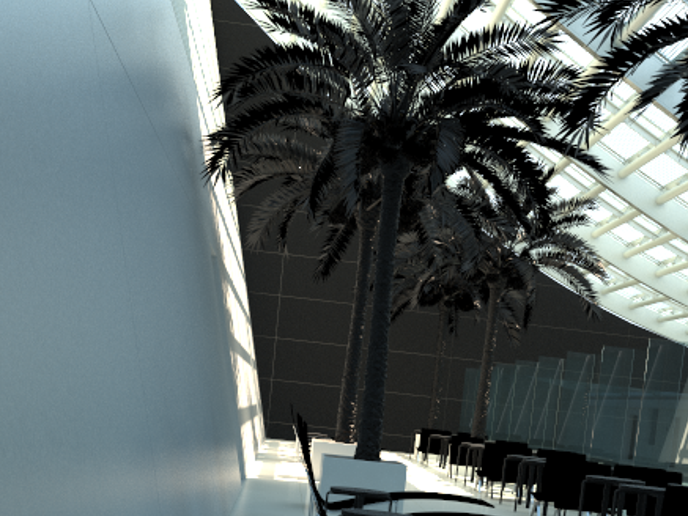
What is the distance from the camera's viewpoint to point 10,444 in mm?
3697

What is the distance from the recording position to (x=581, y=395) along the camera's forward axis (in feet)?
81.5

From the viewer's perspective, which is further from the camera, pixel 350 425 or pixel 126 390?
pixel 350 425

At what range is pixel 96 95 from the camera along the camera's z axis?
7.27m

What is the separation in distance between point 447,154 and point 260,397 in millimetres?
26405

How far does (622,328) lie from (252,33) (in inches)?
541

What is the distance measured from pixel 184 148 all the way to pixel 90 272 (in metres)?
9.73

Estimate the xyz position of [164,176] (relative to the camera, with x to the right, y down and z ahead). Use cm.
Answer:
(-143, -61, 1154)

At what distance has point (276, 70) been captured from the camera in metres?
16.8

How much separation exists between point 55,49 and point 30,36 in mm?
655

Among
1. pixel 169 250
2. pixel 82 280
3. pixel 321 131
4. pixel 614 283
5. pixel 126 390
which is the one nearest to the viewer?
pixel 82 280

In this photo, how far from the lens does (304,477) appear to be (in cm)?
2273

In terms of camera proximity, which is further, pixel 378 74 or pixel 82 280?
pixel 378 74

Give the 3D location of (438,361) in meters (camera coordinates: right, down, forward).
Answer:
(2.61, 2.80, 38.37)

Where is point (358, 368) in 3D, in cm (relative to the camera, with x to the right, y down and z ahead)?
(22, 178, 2262)

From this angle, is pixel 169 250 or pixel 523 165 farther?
pixel 523 165

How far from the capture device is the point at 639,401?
2123 cm

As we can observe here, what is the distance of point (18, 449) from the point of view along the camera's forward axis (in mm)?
3790

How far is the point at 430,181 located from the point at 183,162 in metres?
2.60

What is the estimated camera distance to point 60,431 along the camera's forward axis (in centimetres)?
453

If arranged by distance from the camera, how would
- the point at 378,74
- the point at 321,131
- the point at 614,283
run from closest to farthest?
the point at 378,74, the point at 321,131, the point at 614,283

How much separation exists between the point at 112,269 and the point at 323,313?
1369 inches

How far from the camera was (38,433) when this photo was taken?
4135 millimetres
